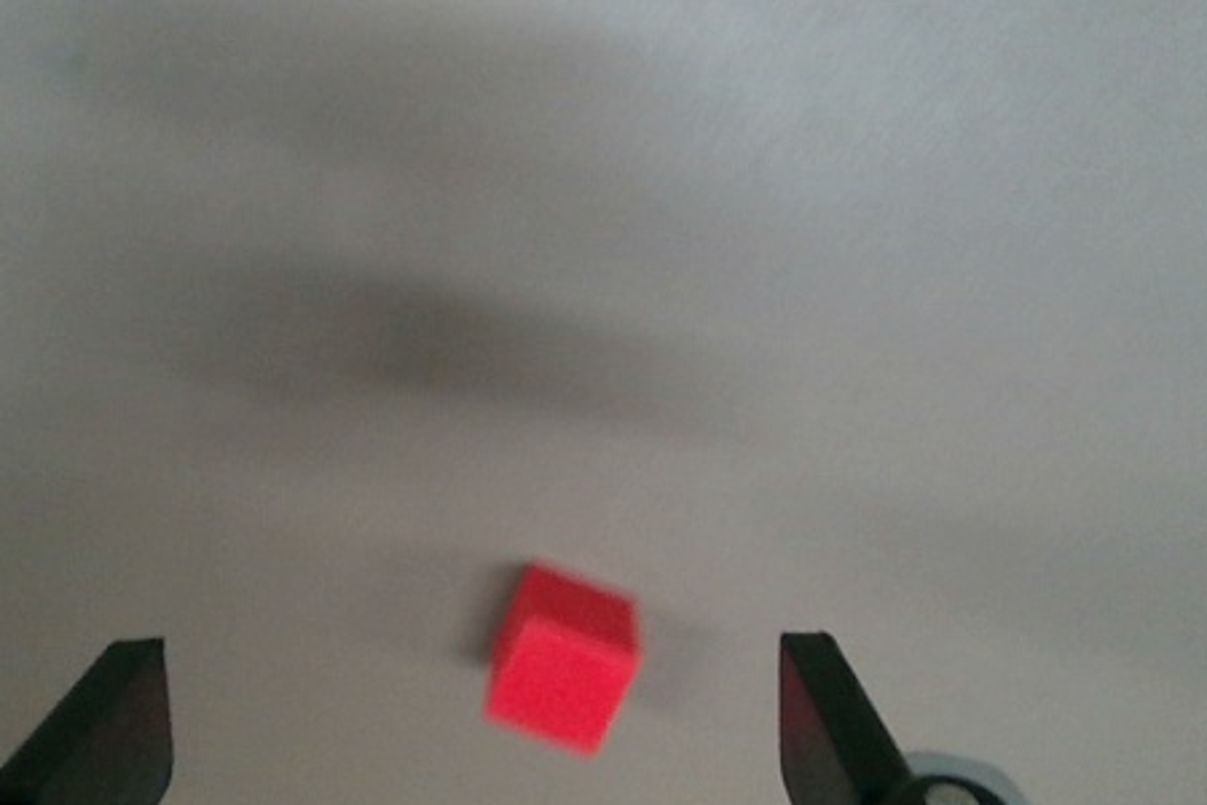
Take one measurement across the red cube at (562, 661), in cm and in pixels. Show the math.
Physical size ≈ 4.5 cm
Endpoints: (533, 736), (593, 584)
Size in pixels = √((593 - 533)² + (736 - 584)²) = 163 px
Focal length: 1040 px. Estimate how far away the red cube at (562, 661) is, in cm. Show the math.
Distance from the camera = focal length · physical size / size in pixels = 1040 · 4.5 / 163 = 28.7 cm
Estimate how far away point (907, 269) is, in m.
0.29
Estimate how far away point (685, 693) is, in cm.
32.1
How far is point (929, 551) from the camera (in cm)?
30.7
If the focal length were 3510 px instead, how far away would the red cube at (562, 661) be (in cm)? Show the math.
Distance from the camera = focal length · physical size / size in pixels = 3510 · 4.5 / 163 = 96.9 cm
